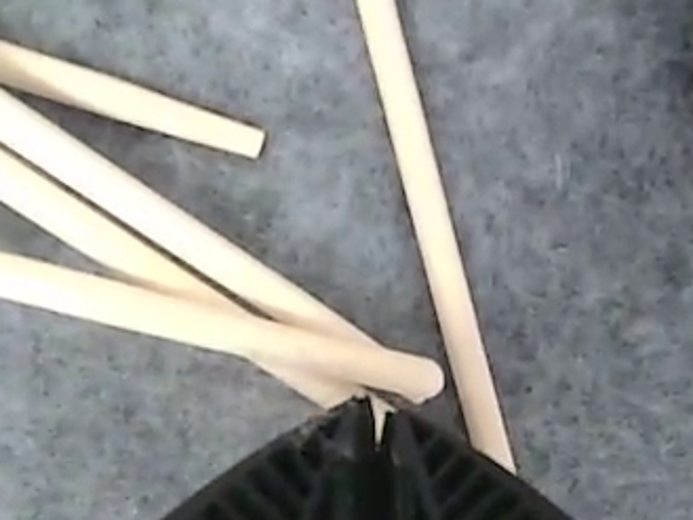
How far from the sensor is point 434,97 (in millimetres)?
151

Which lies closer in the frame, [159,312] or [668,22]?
[159,312]

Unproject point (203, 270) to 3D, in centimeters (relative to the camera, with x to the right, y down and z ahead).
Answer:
(-2.0, 0.2, 13.6)

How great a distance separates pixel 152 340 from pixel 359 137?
44mm

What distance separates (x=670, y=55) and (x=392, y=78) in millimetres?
49

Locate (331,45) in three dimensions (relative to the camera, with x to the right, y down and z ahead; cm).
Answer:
(-0.2, -3.3, 15.0)

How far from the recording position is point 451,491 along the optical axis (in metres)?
0.113

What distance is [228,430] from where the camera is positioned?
0.485 feet

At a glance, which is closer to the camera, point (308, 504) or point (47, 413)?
point (308, 504)

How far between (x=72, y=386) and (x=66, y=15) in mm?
54

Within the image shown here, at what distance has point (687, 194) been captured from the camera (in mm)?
156

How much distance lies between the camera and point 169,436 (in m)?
0.147

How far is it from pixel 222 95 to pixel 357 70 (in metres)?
0.021

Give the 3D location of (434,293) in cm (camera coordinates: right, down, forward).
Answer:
(1.4, 0.5, 14.9)

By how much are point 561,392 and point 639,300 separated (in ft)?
0.067

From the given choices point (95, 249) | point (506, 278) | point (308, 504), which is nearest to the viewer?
point (308, 504)

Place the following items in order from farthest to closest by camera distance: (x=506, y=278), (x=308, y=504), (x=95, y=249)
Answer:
(x=506, y=278)
(x=95, y=249)
(x=308, y=504)

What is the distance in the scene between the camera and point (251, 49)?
14.8 centimetres

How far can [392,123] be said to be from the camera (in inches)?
5.80

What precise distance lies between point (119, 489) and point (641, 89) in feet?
0.343

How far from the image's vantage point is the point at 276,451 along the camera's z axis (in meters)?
0.116

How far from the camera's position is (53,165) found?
130 millimetres

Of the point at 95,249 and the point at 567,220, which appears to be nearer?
the point at 95,249
